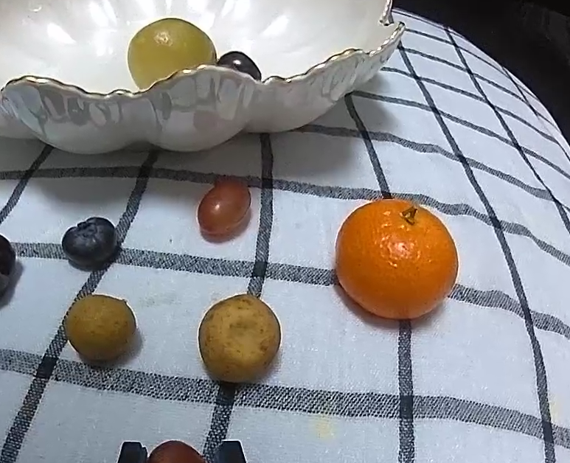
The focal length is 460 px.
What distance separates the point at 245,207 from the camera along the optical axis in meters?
0.186

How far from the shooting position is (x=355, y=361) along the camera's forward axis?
0.152 metres

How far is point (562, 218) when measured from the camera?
228 millimetres

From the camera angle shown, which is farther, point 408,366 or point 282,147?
point 282,147

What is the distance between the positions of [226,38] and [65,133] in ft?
0.634

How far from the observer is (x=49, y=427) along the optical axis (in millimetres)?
118

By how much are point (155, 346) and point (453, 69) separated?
1.085 ft

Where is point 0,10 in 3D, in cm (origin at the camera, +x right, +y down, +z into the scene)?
(-19.1, -17.9, 26.1)

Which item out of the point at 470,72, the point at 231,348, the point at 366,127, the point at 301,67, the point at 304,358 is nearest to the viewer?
the point at 231,348

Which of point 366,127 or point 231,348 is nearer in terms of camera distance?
point 231,348

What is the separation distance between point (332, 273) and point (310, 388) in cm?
5.1

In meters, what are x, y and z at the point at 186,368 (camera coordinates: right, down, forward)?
(-0.032, 0.045, 0.142)

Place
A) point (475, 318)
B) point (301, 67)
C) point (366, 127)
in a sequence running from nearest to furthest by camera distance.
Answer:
point (475, 318), point (366, 127), point (301, 67)

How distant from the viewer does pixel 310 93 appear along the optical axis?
188 millimetres

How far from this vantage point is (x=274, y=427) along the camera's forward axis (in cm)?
13.1

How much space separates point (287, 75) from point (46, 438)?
0.246 meters

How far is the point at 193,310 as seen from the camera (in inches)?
6.24

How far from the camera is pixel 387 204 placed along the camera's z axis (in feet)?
0.539

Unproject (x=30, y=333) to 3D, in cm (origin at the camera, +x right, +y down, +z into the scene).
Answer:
(-9.1, 3.4, 14.1)

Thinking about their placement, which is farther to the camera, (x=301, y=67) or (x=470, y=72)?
(x=470, y=72)

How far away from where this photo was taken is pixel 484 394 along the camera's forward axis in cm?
14.9

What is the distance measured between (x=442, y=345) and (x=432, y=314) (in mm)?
14

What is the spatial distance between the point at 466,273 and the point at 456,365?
48mm
